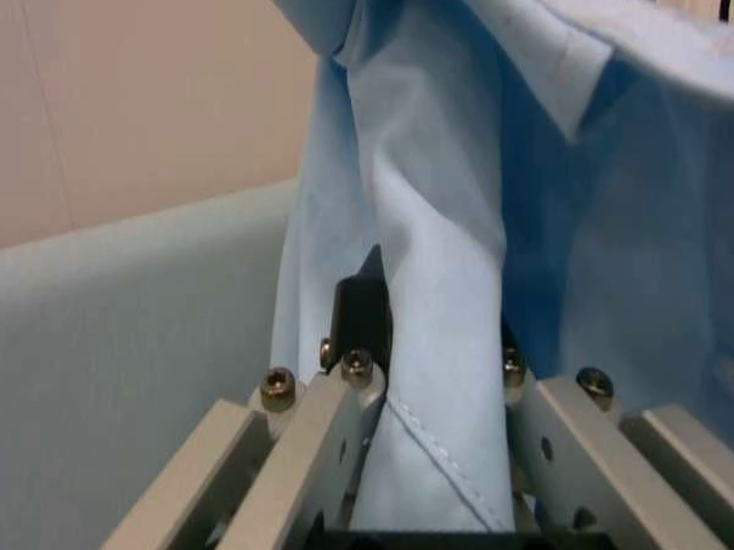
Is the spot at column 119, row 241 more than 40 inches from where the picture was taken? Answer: no
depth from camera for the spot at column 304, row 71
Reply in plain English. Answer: Looks like 28.1 inches.
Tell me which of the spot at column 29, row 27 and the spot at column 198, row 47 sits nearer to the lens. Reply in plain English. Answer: The spot at column 29, row 27 is closer.
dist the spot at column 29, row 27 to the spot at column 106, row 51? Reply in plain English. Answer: Estimated: 3.0 inches.
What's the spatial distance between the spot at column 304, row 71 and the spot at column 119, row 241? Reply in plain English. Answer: They're about 14.9 inches apart.
